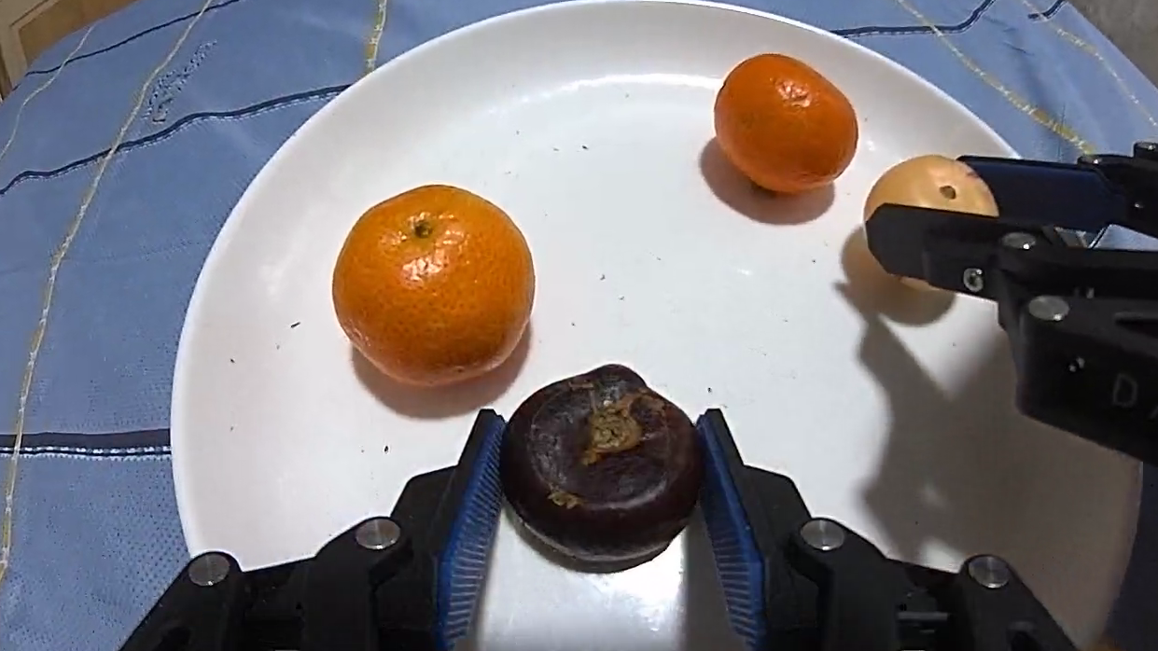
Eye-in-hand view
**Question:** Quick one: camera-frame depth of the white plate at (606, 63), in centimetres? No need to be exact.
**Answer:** Estimated at 20 cm.

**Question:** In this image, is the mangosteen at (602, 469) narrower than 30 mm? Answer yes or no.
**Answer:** no

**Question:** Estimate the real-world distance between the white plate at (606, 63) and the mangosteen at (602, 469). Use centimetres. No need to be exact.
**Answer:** They're about 15 cm apart.

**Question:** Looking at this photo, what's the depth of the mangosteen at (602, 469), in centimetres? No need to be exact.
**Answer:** Close to 10 cm.

